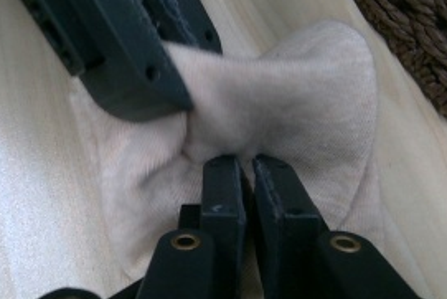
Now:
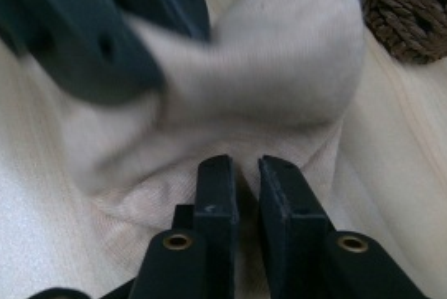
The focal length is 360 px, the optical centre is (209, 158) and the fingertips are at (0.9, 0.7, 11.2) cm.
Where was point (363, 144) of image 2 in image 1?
[409, 205]
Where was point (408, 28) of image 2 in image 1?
out of view
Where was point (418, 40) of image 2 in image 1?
out of view
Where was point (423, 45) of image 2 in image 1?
out of view
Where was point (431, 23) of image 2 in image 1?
out of view
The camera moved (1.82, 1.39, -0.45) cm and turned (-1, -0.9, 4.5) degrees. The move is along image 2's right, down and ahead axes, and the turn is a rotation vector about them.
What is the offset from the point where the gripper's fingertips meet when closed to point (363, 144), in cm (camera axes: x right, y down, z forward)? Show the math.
Match in image 1: (409, 205)
Lens distortion: small
With the camera's turn undone = (409, 205) rotated by (1, 0.9, -4.5) degrees = (419, 183)
Parallax in x = 419 - 363 = 56 px
Pixels from centre = 419 - 209 = 210 px
Depth = (focal length * move right - pixels from centre * move ahead) / parallax = (360 * 1.82 - 210 * (-0.45)) / 56 = (655.2 - (-94.5)) / 56 = 749.7 / 56 = 13.4 cm
Right of the camera = (x - centre x) * depth / focal length = (363 - 209) * 13.4 / 360 = 5.7 cm
Down from the camera = (y - centre y) * depth / focal length = (144 - 158) * 13.4 / 360 = -0.5 cm
Offset = (right, down, depth) - fingertips = (5.7, -0.5, 13.4) - (0.9, 0.7, 11.2) = (4.8, -1.2, 2.2) cm
Between the fingers? no
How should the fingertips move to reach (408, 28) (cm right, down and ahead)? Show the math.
Match in image 1: out of view, so can't triangulate
Depth ~ 13.2 cm
Right of the camera = (x - centre x) * depth / focal length = (408 - 209) * 13.2 / 360 = 7.3 cm
Down from the camera = (y - centre y) * depth / focal length = (28 - 158) * 13.2 / 360 = -4.8 cm
Offset = (right, down, depth) - fingertips = (7.3, -4.8, 13.2) - (0.9, 0.7, 11.2) = (6.4, -5.5, 2.0) cm
Between the fingers? no
